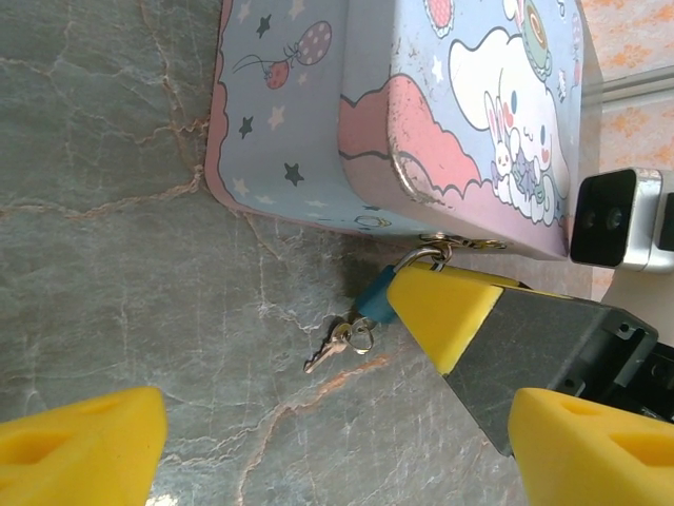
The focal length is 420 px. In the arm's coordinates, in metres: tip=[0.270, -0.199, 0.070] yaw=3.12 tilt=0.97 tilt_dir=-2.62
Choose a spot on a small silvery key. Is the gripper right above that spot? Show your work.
Small silvery key: pixel (325, 352)
Spot straight below the gripper: (191, 362)
Gap right in the picture ~ 0.064 m
Gap up in the picture ~ -0.009 m, after correcting for the viewing angle (in raw pixels, the point is above the landing spot)
Picture right, in the arm's axes = (cos(yaw), sin(yaw)) = (cos(3.12), sin(3.12)) = (-1.000, 0.022)
Picture up, in the arm's axes = (-sin(yaw), cos(yaw)) = (-0.022, -1.000)
Move = gap right * picture right + gap up * picture up = 0.064 * (-1.000, 0.022) + (-0.009) * (-0.022, -1.000) = (-0.064, 0.010) m
Goal = tip + move = (0.270, -0.199) + (-0.064, 0.010) = (0.206, -0.189) m
Distance to move = sqrt((-0.064)**2 + 0.010**2) = 0.065 m
Lined up (within 0.02 m)? 0.065 >= 0.02, so no
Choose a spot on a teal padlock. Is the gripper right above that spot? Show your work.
Teal padlock: pixel (373, 299)
Spot straight below the gripper: (191, 362)
Gap right in the picture ~ 0.081 m
Gap up in the picture ~ 0.014 m
Picture right, in the arm's axes = (cos(yaw), sin(yaw)) = (cos(3.12), sin(3.12)) = (-1.000, 0.022)
Picture up, in the arm's axes = (-sin(yaw), cos(yaw)) = (-0.022, -1.000)
Move = gap right * picture right + gap up * picture up = 0.081 * (-1.000, 0.022) + 0.014 * (-0.022, -1.000) = (-0.081, -0.012) m
Goal = tip + move = (0.270, -0.199) + (-0.081, -0.012) = (0.189, -0.211) m
Distance to move = sqrt((-0.081)**2 + (-0.012)**2) = 0.082 m
Lined up (within 0.02 m)? 0.082 >= 0.02, so no
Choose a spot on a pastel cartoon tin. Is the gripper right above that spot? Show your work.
Pastel cartoon tin: pixel (463, 95)
Spot straight below the gripper: (191, 362)
Gap right in the picture ~ 0.035 m
Gap up in the picture ~ 0.076 m
Picture right, in the arm's axes = (cos(yaw), sin(yaw)) = (cos(3.12), sin(3.12)) = (-1.000, 0.022)
Picture up, in the arm's axes = (-sin(yaw), cos(yaw)) = (-0.022, -1.000)
Move = gap right * picture right + gap up * picture up = 0.035 * (-1.000, 0.022) + 0.076 * (-0.022, -1.000) = (-0.037, -0.075) m
Goal = tip + move = (0.270, -0.199) + (-0.037, -0.075) = (0.233, -0.274) m
Distance to move = sqrt((-0.037)**2 + (-0.075)**2) = 0.084 m
Lined up (within 0.02 m)? 0.084 >= 0.02, so no
